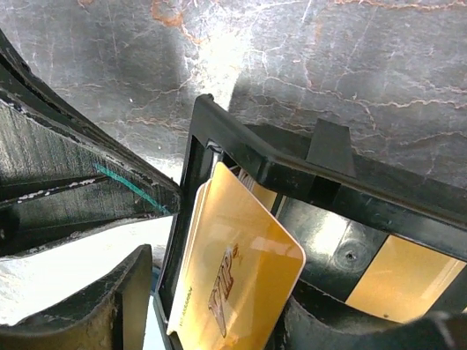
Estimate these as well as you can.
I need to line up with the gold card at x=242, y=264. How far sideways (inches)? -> right 0.5
